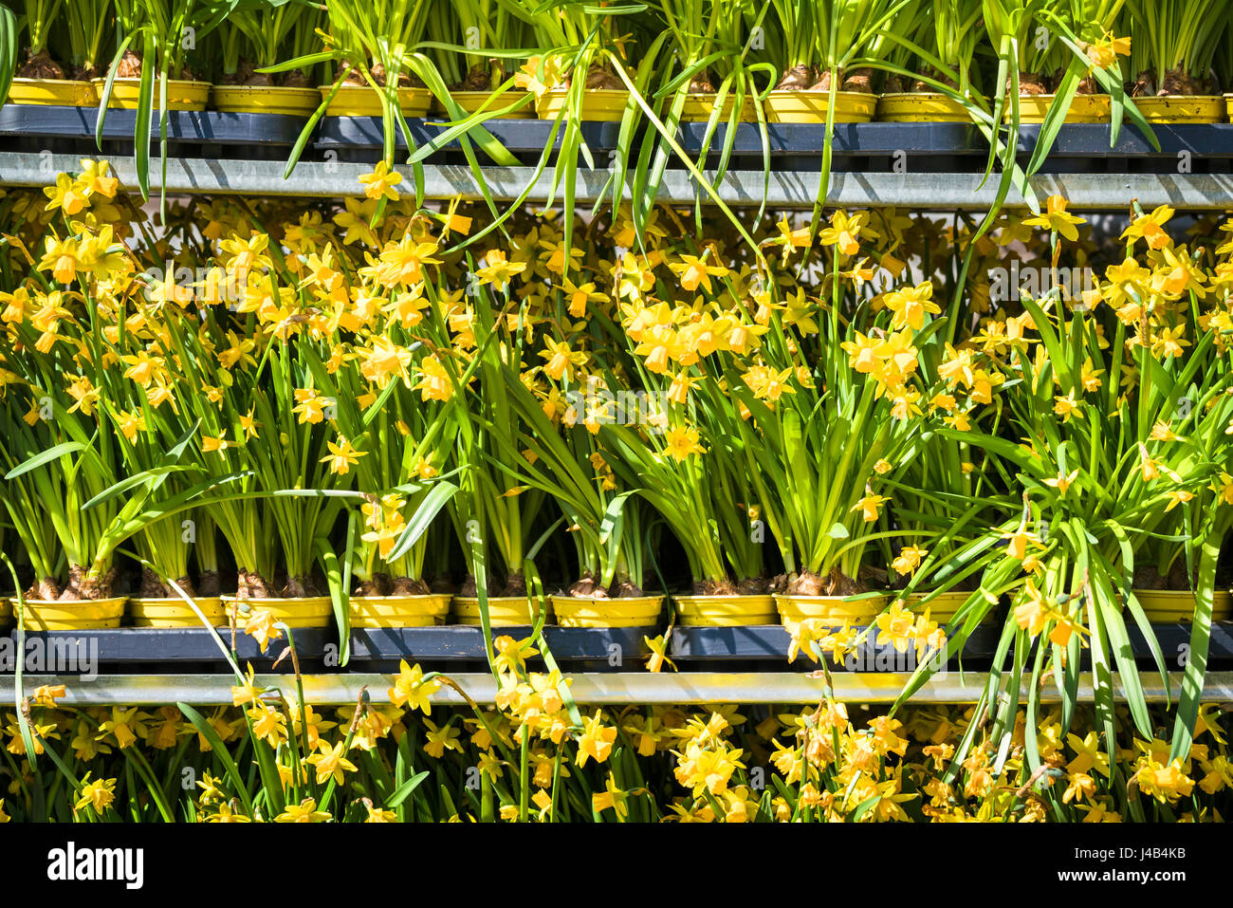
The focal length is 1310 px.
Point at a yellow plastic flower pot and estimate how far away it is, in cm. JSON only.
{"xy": [818, 105], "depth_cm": 116.2}
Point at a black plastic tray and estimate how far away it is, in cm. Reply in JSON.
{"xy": [781, 639], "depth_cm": 116.1}
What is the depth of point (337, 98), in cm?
117.8
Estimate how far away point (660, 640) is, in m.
1.155
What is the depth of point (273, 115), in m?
1.167
